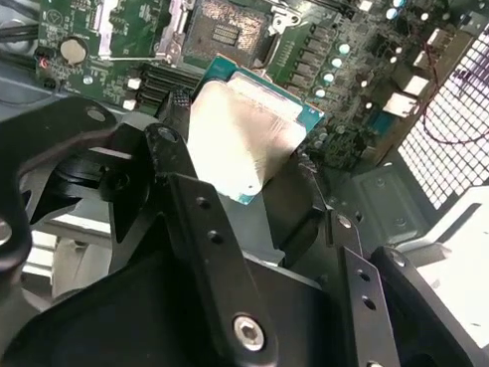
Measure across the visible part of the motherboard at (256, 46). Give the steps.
Actual size ≈ 32.0 cm
Edge pixels: (39, 46), (445, 46)
Apparent size = 445 - 39 = 406 px
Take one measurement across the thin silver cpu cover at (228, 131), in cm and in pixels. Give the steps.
Actual size ≈ 4.1 cm
Edge pixels: (190, 111), (284, 161)
Apparent size = sqrt((284 - 190)^2 + (161 - 111)^2) = 106 px
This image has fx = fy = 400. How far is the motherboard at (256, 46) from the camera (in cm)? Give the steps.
Depth = focal length * actual size / apparent size = 400 * 32.0 / 406 = 31.5 cm
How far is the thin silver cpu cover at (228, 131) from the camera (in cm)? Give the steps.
Depth = focal length * actual size / apparent size = 400 * 4.1 / 106 = 15.5 cm
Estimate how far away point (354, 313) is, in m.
0.078
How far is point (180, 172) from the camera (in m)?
0.097
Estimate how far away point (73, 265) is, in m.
0.431
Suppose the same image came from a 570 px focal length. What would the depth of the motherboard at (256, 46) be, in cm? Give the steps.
Depth = focal length * actual size / apparent size = 570 * 32.0 / 406 = 44.9 cm
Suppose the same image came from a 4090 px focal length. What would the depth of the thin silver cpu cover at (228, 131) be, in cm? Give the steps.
Depth = focal length * actual size / apparent size = 4090 * 4.1 / 106 = 158.2 cm
